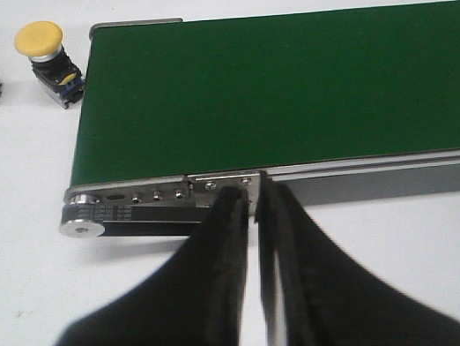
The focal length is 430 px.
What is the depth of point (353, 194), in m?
0.34
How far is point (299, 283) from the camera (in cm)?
6.8
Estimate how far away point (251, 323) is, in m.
0.30
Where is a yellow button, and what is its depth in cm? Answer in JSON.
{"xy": [38, 39], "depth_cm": 35.9}
